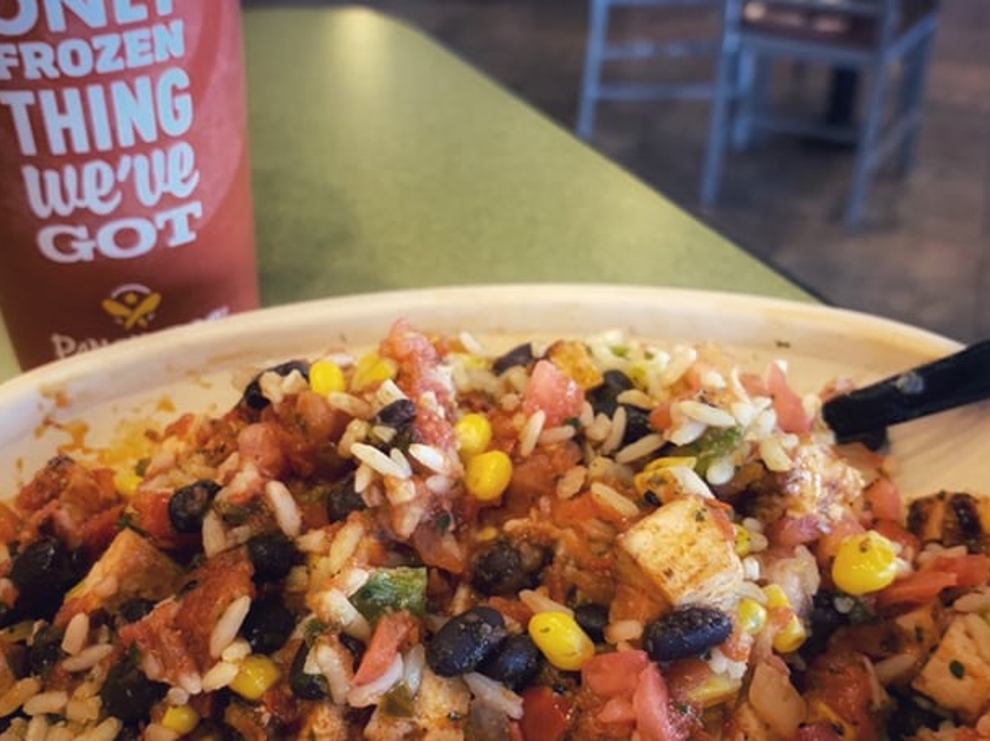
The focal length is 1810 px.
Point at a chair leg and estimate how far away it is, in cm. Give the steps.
Location: (867, 147)
Edges: (851, 228), (880, 64)
Apparent span = sqrt((880 - 851)^2 + (228 - 64)^2) = 167 px
Real span ≈ 34.9 cm
Distance = focal length * real span / apparent span = 1810 * 34.9 / 167 = 378.3 cm
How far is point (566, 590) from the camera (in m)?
1.504
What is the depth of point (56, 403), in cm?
165.4
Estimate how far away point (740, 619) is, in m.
1.446
